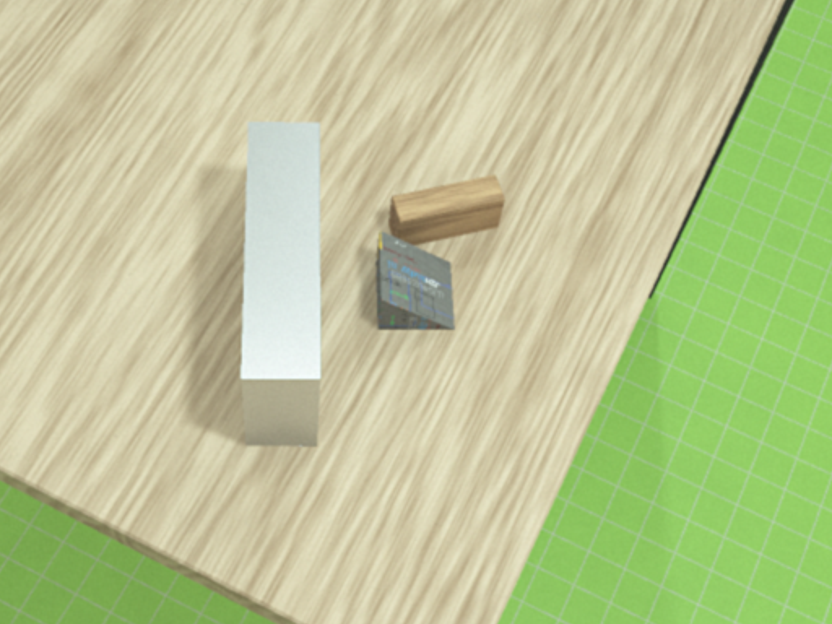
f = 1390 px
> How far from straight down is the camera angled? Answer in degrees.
28°
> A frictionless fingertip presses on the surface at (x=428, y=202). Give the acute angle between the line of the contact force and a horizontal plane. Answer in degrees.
90°
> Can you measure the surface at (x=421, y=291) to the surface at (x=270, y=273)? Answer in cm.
14.1 centimetres
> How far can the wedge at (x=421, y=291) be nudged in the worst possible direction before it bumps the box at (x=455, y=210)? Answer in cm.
1.0 centimetres
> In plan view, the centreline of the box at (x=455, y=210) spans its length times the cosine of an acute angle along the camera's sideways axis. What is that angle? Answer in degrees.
17°
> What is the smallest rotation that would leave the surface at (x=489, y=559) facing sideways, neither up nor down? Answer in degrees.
90°
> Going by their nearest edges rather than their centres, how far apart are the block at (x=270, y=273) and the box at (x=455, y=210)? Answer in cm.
5.2 centimetres
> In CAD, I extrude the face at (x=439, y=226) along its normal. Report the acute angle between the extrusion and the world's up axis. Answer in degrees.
90°
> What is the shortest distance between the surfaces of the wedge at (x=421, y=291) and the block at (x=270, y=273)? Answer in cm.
4.2 centimetres
